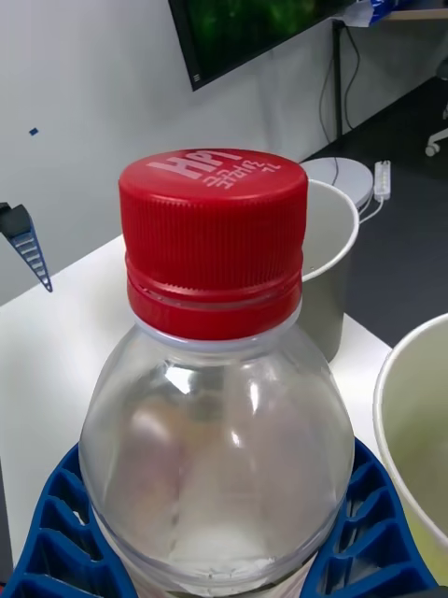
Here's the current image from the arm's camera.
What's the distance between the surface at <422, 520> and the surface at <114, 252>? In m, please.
0.84 m
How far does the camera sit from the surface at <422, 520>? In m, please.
0.22 m
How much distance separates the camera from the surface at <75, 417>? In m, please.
0.61 m
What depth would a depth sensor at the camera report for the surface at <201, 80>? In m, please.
1.34 m
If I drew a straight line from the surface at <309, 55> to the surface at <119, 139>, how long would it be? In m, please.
1.12 m
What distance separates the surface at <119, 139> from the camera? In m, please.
1.62 m
